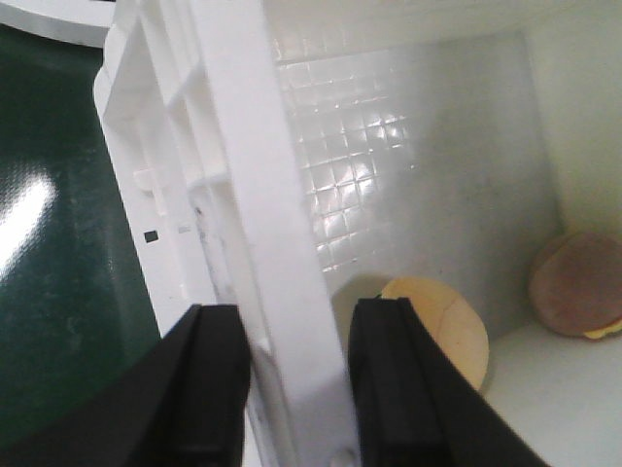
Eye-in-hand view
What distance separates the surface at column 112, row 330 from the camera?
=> 357 millimetres
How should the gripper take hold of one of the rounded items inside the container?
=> Gently, around its widest part.
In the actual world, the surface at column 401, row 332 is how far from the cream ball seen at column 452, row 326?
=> 247 millimetres
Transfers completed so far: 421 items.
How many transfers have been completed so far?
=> A total of 421 items have been transferred so far.
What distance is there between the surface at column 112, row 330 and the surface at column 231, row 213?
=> 291 millimetres
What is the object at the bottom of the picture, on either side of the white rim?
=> It is the pair of black fingers of the gripper.
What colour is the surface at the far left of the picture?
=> Dark green.
